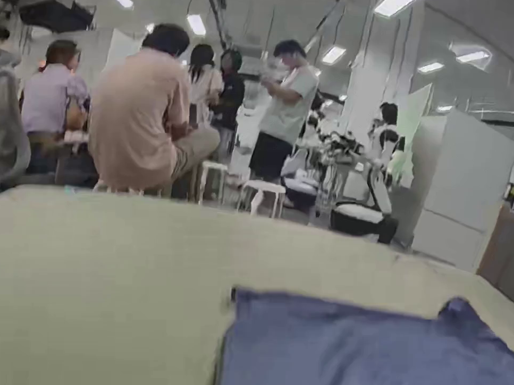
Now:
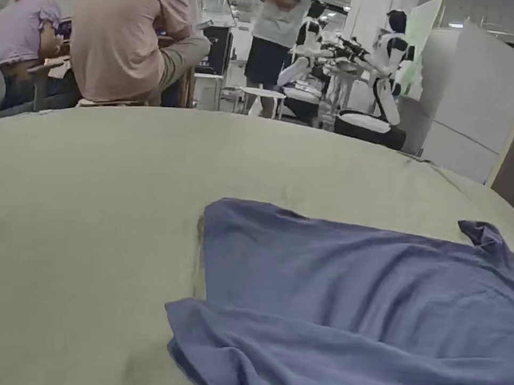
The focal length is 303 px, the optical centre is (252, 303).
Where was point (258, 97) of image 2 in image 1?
[261, 191]
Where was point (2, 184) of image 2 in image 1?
[34, 261]
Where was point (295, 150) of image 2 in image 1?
[295, 252]
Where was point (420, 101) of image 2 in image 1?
[411, 189]
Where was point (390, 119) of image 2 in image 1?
[383, 208]
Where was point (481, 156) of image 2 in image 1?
[468, 238]
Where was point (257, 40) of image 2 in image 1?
[262, 135]
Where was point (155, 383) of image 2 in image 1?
out of view
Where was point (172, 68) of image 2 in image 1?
[184, 161]
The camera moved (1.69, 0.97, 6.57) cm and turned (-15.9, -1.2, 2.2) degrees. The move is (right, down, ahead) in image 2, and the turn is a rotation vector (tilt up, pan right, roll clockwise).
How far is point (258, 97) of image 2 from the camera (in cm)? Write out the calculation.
In image 1: (261, 191)
Lens distortion: too large to triangulate
Depth ≈ 159.2 cm
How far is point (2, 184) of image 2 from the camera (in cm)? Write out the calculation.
In image 1: (34, 261)
Lens distortion: too large to triangulate
Depth ≈ 35.2 cm
